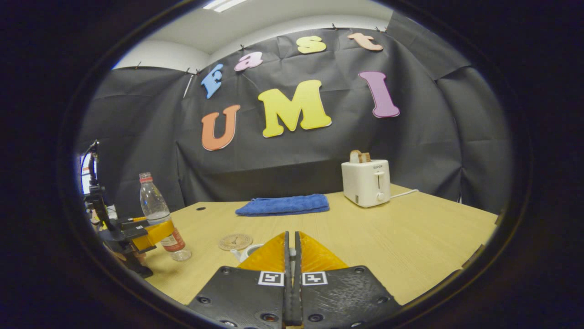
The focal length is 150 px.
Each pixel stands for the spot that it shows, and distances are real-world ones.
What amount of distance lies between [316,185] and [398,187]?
397mm

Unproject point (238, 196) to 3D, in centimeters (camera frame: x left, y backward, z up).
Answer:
(32.1, -78.7, -18.5)

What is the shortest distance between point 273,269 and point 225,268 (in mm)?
32

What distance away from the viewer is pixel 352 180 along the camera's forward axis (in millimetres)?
487

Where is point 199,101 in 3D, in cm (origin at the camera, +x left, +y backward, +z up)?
(76.9, -88.2, 62.3)

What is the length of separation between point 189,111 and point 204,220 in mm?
1009

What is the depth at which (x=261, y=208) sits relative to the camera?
19.87 inches

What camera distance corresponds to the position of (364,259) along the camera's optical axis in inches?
7.05

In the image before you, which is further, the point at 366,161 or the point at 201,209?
the point at 201,209

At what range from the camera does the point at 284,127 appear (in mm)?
718

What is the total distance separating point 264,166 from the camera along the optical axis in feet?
2.405

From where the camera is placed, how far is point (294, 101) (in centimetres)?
69.4

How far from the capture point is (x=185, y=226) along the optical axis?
0.373 meters

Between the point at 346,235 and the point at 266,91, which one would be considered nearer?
the point at 346,235

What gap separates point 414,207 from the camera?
307 millimetres

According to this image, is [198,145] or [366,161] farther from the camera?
[198,145]

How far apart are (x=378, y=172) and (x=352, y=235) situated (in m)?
0.239
